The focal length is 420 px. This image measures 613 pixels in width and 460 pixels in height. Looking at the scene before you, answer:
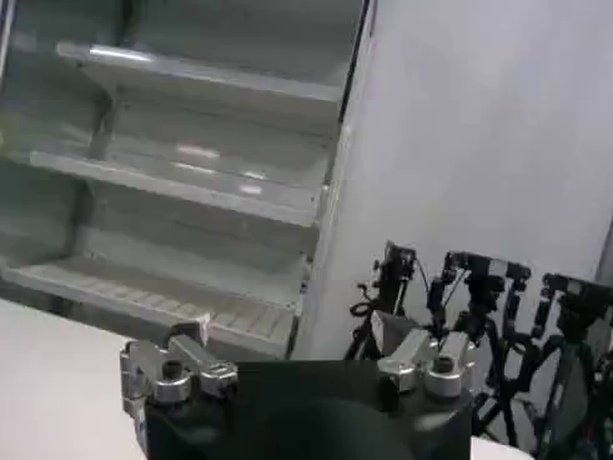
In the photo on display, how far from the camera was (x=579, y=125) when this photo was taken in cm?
159.6

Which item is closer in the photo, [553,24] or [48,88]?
[48,88]

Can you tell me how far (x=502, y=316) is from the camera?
1.356 m

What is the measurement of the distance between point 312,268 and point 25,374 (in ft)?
2.061

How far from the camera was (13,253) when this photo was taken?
1258 mm

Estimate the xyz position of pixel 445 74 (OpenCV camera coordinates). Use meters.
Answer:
(0.530, -0.596, 1.623)

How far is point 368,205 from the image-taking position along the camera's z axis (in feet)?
5.337

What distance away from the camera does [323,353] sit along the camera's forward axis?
1.604 meters

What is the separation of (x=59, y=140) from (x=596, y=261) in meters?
2.012

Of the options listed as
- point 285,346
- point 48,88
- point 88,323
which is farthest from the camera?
point 88,323

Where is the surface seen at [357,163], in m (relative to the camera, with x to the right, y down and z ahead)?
(0.196, -0.259, 1.628)

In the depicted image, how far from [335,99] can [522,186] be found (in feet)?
2.988

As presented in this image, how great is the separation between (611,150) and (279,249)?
129.1 centimetres

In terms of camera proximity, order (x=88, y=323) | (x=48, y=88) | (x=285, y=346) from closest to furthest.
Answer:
(x=285, y=346)
(x=48, y=88)
(x=88, y=323)

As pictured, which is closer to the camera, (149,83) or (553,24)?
(149,83)

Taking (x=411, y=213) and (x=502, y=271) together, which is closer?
(x=502, y=271)

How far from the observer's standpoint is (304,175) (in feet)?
4.954

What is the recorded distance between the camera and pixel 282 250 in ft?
4.900

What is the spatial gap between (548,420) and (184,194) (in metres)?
1.177

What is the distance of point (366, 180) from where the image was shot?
1628 mm

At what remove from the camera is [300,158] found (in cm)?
151.0

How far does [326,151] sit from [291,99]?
32.4 centimetres

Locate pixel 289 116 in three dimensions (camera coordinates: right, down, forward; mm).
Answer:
(-62, -385, 1419)
